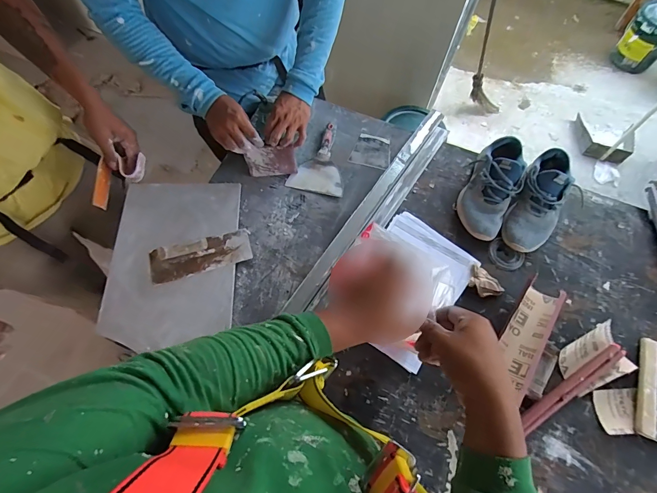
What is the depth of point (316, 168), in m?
0.89
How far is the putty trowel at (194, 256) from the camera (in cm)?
76.4
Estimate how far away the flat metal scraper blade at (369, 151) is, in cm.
92.7
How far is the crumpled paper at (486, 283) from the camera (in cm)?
77.9
